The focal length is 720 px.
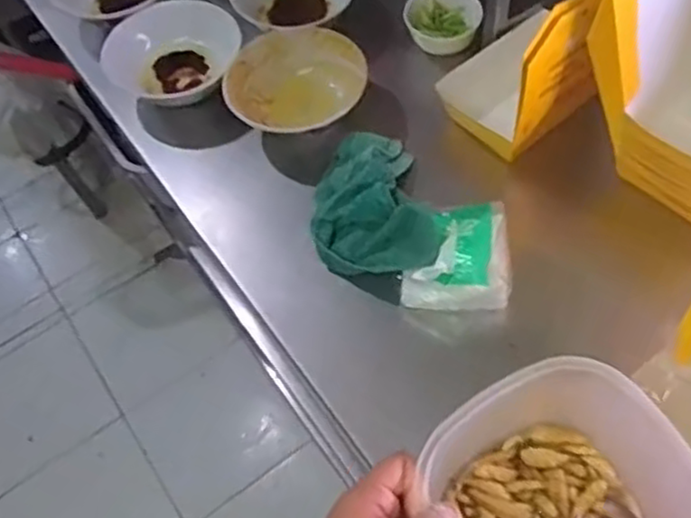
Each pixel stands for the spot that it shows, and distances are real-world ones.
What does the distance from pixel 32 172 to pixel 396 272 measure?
5.105ft

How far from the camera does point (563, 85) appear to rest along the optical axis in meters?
0.693

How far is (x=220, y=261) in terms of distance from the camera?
50.06 inches

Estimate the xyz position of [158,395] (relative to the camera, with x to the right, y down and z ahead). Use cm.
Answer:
(-38.9, 29.3, 159.2)

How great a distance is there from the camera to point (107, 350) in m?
1.674

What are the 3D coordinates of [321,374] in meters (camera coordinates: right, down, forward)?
(-0.041, 0.223, 1.408)

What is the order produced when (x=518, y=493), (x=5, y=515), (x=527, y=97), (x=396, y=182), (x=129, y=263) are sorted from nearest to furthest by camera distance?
(x=518, y=493) < (x=527, y=97) < (x=396, y=182) < (x=5, y=515) < (x=129, y=263)

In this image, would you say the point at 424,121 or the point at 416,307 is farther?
the point at 424,121

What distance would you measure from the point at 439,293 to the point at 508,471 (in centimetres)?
18.5

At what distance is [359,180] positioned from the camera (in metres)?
0.740

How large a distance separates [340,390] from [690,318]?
3.082 feet

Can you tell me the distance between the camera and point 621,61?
25.16 inches

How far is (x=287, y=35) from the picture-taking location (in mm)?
847

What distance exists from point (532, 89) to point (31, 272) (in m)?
1.467

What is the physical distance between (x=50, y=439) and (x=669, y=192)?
1.345m

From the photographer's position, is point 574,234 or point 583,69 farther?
point 574,234

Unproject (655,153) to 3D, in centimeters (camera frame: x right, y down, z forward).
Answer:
(30.3, -10.2, 67.2)

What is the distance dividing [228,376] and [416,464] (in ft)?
3.841

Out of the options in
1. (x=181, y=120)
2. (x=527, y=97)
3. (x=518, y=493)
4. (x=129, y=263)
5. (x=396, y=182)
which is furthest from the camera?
(x=129, y=263)

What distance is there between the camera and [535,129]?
726mm

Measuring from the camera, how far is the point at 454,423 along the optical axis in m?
0.453

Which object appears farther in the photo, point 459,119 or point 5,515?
point 5,515

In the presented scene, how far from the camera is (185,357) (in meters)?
1.612
